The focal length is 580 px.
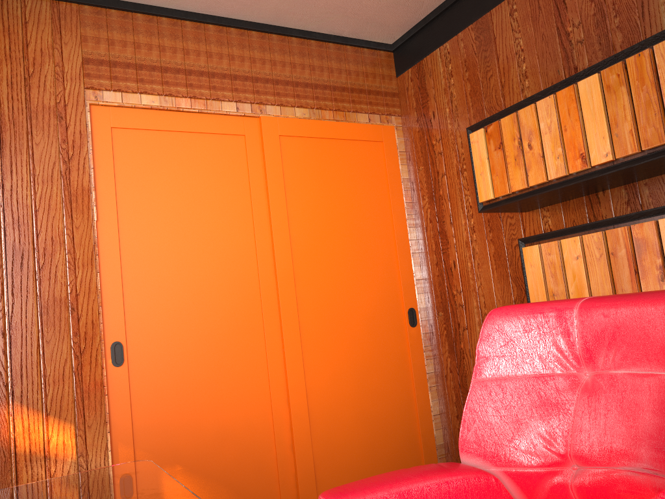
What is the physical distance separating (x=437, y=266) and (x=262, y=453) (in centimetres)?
138

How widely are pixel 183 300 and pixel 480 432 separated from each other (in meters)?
1.83

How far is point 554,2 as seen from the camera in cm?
251

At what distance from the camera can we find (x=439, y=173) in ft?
10.5

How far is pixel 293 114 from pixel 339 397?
1.54 meters

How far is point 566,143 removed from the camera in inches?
83.1

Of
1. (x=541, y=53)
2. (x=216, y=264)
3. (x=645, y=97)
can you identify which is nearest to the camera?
(x=645, y=97)

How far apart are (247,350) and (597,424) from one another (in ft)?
6.41

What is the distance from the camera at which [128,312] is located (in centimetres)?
261

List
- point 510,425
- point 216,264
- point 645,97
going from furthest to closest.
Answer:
point 216,264 > point 645,97 > point 510,425

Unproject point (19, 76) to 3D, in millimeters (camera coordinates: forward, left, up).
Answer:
(2497, 1356, 748)

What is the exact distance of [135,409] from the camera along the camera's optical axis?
8.41 ft

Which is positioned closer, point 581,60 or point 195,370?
point 581,60

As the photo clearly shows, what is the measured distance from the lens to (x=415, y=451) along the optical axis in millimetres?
3197

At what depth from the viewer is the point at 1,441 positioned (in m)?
2.26

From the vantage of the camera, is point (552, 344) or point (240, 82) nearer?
point (552, 344)

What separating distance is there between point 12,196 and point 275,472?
1.74m

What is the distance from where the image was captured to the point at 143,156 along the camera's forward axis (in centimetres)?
276

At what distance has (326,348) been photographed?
9.95ft

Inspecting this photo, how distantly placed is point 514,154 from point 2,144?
2.13 meters

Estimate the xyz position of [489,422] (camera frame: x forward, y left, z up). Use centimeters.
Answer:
(123, -33, -37)

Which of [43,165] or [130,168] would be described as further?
[130,168]

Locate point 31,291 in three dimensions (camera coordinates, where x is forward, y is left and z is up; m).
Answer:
(2.39, 1.25, -0.17)
